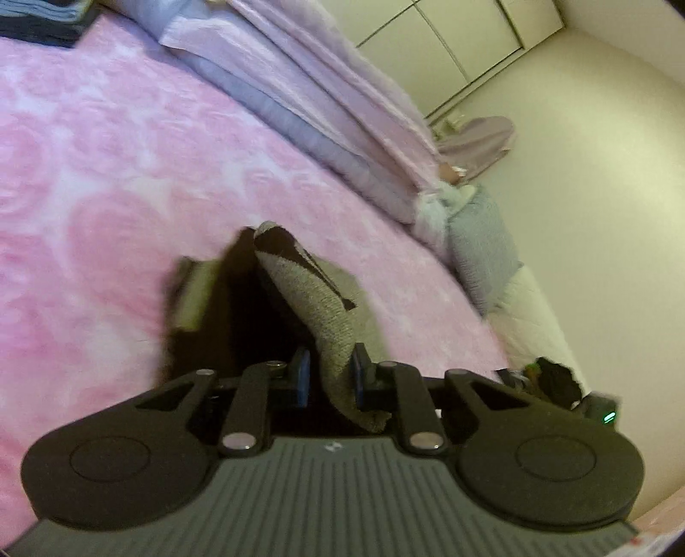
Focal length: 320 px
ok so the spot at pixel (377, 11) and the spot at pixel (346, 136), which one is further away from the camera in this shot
the spot at pixel (377, 11)
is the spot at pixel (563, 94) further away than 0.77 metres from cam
yes
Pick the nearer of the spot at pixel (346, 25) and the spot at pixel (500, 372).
the spot at pixel (500, 372)
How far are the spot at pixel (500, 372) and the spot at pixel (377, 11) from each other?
2.143 metres
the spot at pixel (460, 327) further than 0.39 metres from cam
yes
